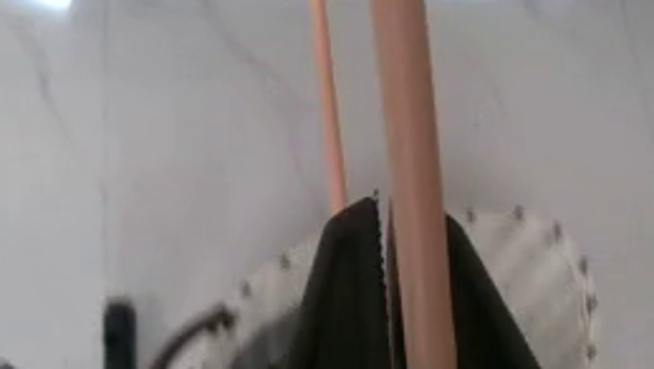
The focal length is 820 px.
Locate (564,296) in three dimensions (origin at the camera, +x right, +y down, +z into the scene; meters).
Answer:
(0.202, 0.096, 0.690)

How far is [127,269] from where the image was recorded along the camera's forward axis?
109.4 cm

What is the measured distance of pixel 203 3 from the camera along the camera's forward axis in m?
1.252

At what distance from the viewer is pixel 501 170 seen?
3.931 ft

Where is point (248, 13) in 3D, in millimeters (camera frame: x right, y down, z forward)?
(-118, -255, 1255)

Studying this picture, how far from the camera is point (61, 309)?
106.6 cm

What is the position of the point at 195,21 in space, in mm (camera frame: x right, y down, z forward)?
(-196, -242, 1241)

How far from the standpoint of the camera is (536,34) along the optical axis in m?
1.286

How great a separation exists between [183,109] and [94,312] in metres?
0.316

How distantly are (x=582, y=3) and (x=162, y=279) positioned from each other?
0.779 meters

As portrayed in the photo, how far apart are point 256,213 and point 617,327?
525 millimetres

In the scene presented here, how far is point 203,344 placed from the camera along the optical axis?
0.589 meters

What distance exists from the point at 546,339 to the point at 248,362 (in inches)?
11.20

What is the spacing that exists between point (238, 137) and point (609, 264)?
0.558 meters

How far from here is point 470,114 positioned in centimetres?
122.5

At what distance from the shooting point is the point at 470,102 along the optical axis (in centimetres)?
123.3

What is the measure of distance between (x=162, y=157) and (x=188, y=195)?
0.068m

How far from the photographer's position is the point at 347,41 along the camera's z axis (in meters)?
1.255
